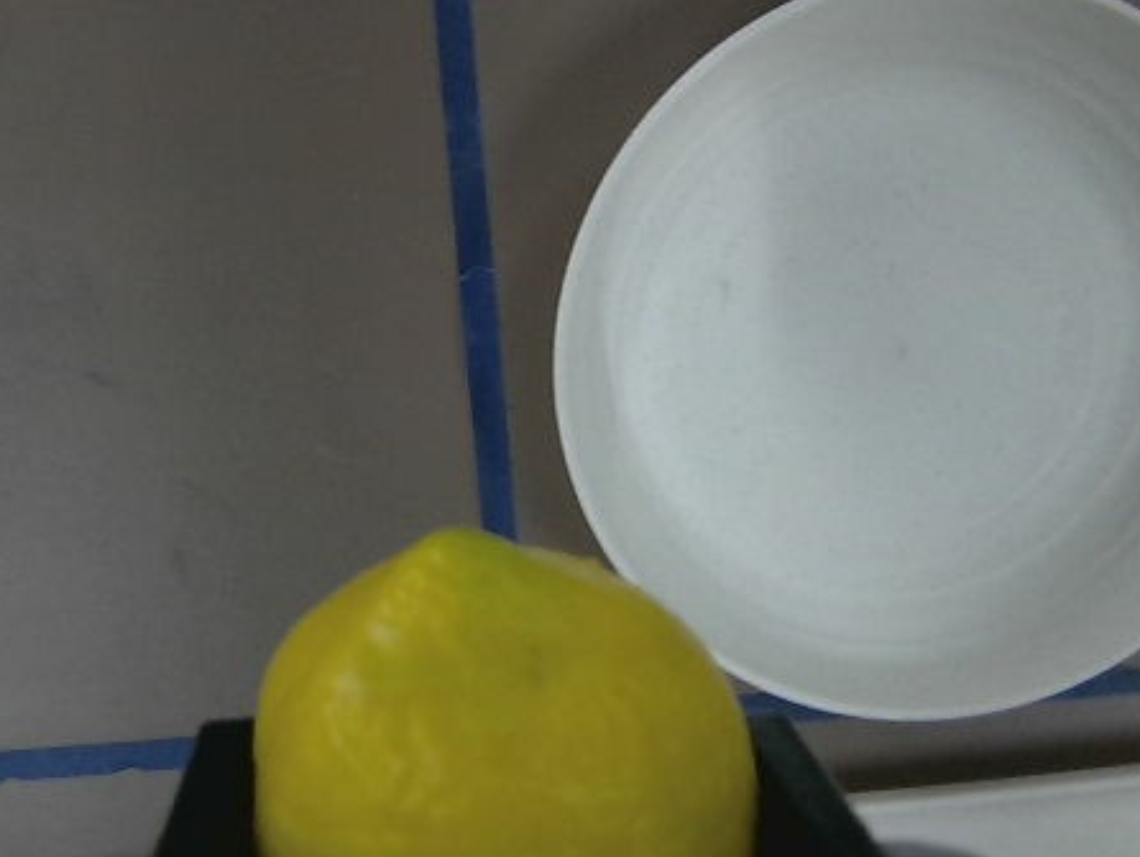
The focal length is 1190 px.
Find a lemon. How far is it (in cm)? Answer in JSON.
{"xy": [509, 776], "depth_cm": 12.0}
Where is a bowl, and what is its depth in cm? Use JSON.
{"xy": [885, 349], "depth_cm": 33.2}
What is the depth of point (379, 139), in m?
0.327
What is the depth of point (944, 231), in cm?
32.7
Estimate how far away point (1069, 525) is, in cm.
33.8
